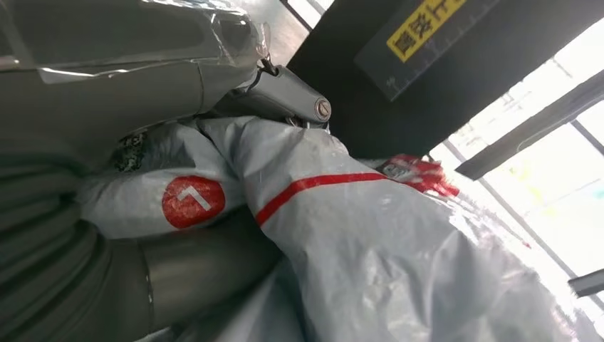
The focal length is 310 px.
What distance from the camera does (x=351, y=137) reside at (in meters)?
0.28
